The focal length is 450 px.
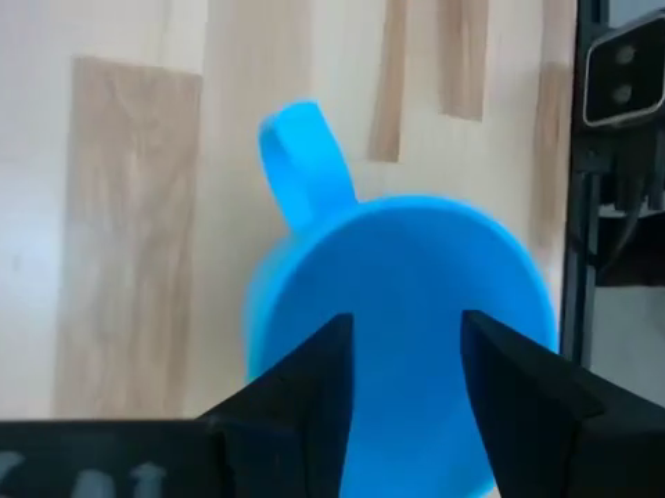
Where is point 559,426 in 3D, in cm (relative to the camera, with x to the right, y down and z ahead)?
(3.2, 2.5, 6.0)

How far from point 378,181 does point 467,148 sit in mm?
50

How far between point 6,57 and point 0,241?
67 millimetres

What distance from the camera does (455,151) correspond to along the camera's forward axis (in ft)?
0.71

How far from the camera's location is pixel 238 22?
19.1cm

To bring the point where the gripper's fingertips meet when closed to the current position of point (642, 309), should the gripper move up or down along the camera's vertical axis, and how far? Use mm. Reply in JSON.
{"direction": "down", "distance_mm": 157}

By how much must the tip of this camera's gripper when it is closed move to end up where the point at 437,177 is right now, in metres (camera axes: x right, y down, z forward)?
(0.032, -0.054, 0.105)

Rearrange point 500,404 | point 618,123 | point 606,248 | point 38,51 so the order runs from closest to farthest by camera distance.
point 500,404, point 38,51, point 618,123, point 606,248

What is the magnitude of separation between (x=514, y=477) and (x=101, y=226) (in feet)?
0.55

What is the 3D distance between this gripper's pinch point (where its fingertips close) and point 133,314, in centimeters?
12.1

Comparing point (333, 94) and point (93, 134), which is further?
point (333, 94)

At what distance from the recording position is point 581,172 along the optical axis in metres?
0.23

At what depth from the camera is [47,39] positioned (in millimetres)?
174

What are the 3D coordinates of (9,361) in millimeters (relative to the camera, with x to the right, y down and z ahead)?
(-119, 42, 172)

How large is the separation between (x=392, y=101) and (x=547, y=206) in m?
0.10

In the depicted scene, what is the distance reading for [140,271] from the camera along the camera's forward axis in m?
0.18

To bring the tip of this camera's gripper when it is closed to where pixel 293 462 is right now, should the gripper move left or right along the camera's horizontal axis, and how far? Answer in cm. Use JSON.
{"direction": "left", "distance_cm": 2.3}

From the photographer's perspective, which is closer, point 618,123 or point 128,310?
point 128,310

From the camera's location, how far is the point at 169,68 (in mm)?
184

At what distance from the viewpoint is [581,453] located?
0.06m

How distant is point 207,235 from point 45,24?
9.7 cm

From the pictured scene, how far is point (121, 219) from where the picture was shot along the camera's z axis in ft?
0.59

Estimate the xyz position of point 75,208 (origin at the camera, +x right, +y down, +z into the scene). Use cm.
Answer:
(-9.7, -1.5, 17.7)

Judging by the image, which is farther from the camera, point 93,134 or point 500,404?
point 93,134

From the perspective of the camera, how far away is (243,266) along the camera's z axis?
0.19 metres

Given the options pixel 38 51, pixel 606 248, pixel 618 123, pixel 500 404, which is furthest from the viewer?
pixel 606 248

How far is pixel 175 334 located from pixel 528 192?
0.18m
